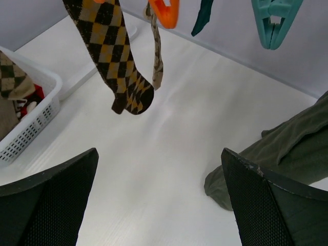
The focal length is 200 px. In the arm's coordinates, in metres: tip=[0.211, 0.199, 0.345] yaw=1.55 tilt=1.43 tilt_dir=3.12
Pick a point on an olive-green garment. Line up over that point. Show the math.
Olive-green garment: pixel (287, 148)
Spot straight below the gripper: (153, 216)
Offset right in the picture ≈ 0.136 m
Offset up in the picture ≈ 0.029 m
Picture right, in the arm's axes = (cos(yaw), sin(yaw)) = (cos(1.55), sin(1.55)) = (0.021, 1.000)
Picture up, in the arm's axes = (-sin(yaw), cos(yaw)) = (-1.000, 0.021)
Move = offset right * picture right + offset up * picture up = 0.136 * (0.021, 1.000) + 0.029 * (-1.000, 0.021) = (-0.026, 0.137) m
New position = tip + move = (0.211, 0.199) + (-0.026, 0.137) = (0.185, 0.336) m
Distance to move = sqrt((-0.026)^2 + 0.137^2) = 0.139 m
Lined up already (within 0.02 m)? 0.139 >= 0.02, so no
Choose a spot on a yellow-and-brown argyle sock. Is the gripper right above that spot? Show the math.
Yellow-and-brown argyle sock: pixel (120, 61)
Spot straight below the gripper: (153, 216)
Offset right in the picture ≈ -0.058 m
Offset up in the picture ≈ 0.175 m
Picture right, in the arm's axes = (cos(yaw), sin(yaw)) = (cos(1.55), sin(1.55)) = (0.021, 1.000)
Picture up, in the arm's axes = (-sin(yaw), cos(yaw)) = (-1.000, 0.021)
Move = offset right * picture right + offset up * picture up = -0.058 * (0.021, 1.000) + 0.175 * (-1.000, 0.021) = (-0.176, -0.054) m
New position = tip + move = (0.211, 0.199) + (-0.176, -0.054) = (0.035, 0.145) m
Distance to move = sqrt((-0.176)^2 + (-0.054)^2) = 0.184 m
Lined up (within 0.02 m)? 0.184 >= 0.02, so no
